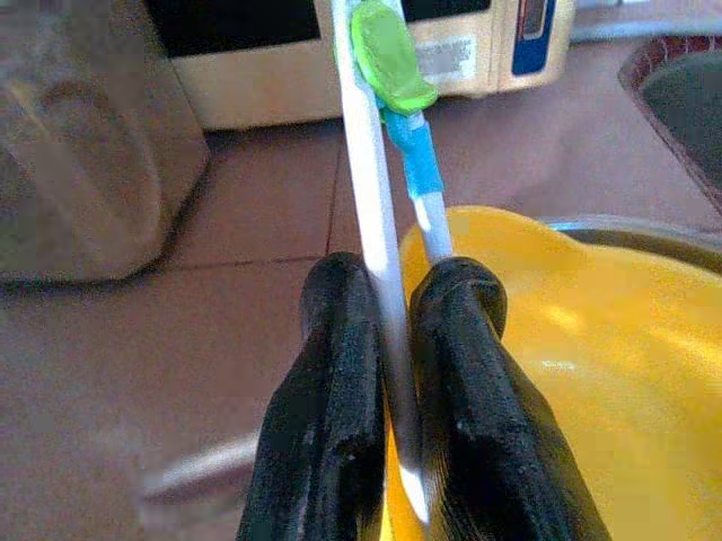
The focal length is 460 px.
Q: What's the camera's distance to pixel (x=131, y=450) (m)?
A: 0.17 m.
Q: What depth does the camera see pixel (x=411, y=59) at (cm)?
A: Depth: 11 cm.
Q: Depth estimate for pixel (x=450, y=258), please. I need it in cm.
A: The depth is 10 cm.
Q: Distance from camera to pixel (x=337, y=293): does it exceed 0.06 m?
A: Yes.
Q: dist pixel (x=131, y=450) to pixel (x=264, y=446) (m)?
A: It comes to 0.14 m.
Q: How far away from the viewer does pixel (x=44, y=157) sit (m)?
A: 0.16 m from the camera.
